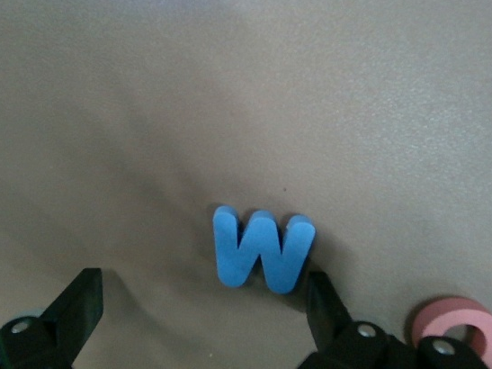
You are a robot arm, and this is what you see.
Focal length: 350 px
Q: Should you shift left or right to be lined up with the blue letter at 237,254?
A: Right
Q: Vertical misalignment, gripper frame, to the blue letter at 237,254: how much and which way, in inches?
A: 1.1 inches up
